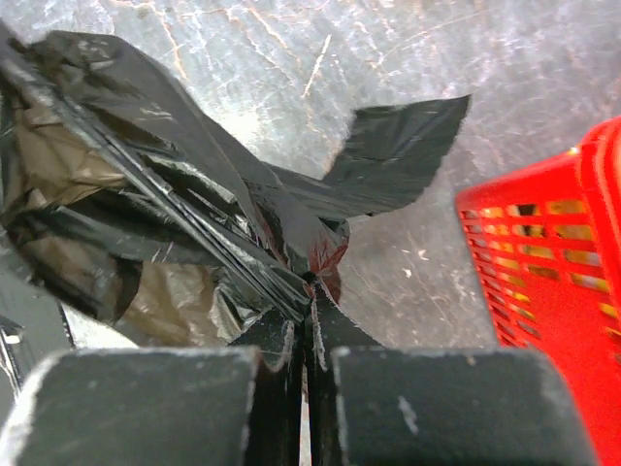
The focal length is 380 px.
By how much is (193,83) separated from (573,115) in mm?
399

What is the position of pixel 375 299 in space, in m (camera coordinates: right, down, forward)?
(0.071, 0.069, 0.402)

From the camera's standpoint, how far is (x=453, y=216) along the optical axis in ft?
1.316

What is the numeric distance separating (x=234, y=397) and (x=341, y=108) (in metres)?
0.384

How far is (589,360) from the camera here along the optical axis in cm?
24.1

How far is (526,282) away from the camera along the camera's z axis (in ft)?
0.958

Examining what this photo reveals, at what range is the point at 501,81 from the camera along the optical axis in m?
0.395

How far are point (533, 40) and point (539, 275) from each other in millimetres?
273

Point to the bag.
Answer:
(146, 194)

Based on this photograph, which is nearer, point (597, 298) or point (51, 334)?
point (597, 298)

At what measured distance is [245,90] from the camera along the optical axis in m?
0.379

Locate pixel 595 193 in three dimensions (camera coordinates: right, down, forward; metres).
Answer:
(0.130, -0.018, 0.170)

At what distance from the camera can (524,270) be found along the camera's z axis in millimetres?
287

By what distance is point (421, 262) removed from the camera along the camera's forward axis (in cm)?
40.2

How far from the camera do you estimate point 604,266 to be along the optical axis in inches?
7.12

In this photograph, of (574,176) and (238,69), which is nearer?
(574,176)

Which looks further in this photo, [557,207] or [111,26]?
[111,26]

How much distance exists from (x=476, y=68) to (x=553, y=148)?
4.68 inches
